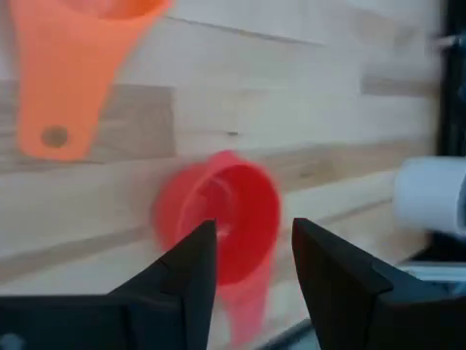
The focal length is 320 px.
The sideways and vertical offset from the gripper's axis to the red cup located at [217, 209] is 0.6 inches left and 1.6 inches down.
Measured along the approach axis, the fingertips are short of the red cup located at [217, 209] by 4.0 inches.
